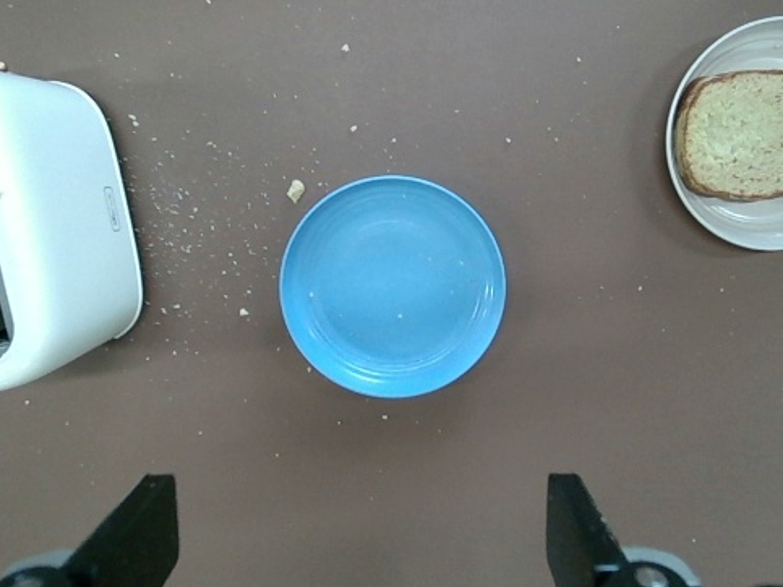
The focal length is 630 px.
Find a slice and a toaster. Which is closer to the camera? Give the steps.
Slice: pixel (757, 130), depth ≈ 53.3 cm
Toaster: pixel (0, 158), depth ≈ 39.9 cm
Compare the depths: 39.9 < 53.3
Closer: toaster
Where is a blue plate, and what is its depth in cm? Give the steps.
Position in the image: (393, 282)
Edges: (281, 286), (504, 286)
Size in the image = 504 - 281 = 223 px
Physical size ≈ 19.7 cm
Distance = focal length * physical size / size in the image = 630 * 19.7 / 223 = 55.7 cm
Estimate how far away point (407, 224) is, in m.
0.557
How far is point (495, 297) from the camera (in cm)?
55.5
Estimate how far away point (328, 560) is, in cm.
60.9
